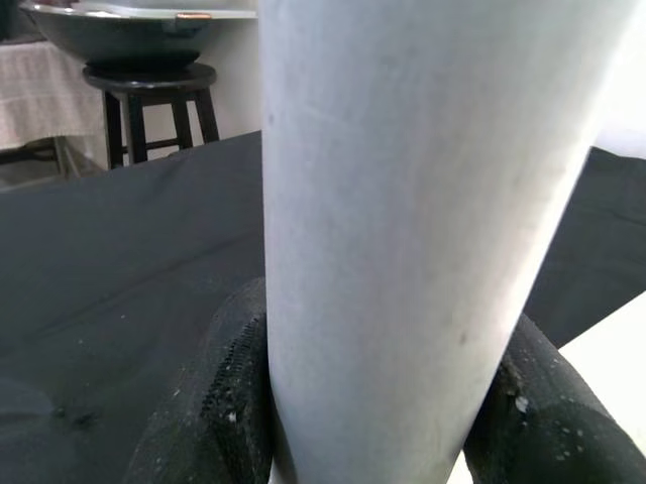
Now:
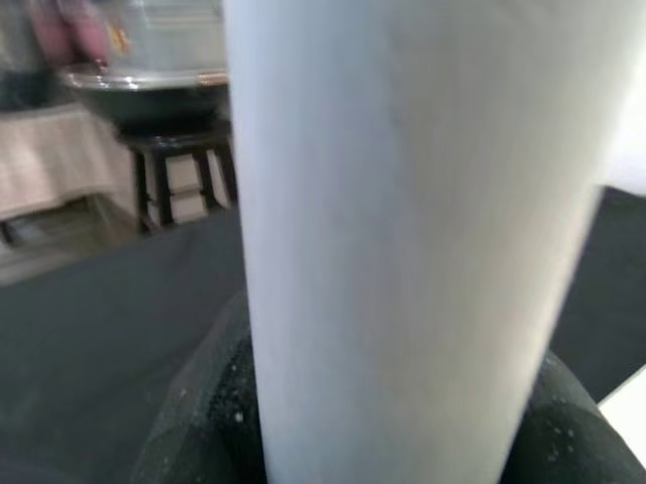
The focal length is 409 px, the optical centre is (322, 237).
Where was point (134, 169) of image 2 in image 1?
[106, 113]
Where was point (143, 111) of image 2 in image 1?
[117, 48]
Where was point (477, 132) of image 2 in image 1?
out of view
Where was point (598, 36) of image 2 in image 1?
out of view
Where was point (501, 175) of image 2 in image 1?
out of view
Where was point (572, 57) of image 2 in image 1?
out of view
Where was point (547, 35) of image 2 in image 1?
out of view
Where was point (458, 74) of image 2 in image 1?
out of view
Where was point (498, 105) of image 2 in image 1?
out of view
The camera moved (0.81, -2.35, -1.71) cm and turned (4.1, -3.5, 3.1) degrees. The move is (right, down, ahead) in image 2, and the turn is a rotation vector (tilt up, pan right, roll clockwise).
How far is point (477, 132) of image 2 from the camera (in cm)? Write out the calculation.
Same point in image 1: out of view, so can't triangulate
Estimated depth ≈ 4.2 cm
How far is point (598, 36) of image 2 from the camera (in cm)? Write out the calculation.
Same point in image 1: out of view, so can't triangulate
Estimated depth ≈ 4.1 cm
